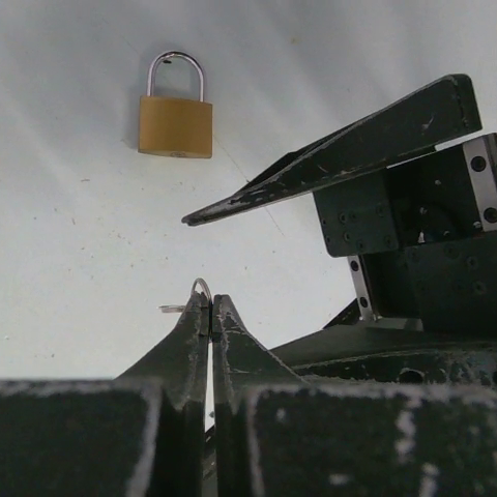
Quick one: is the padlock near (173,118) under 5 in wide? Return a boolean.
true
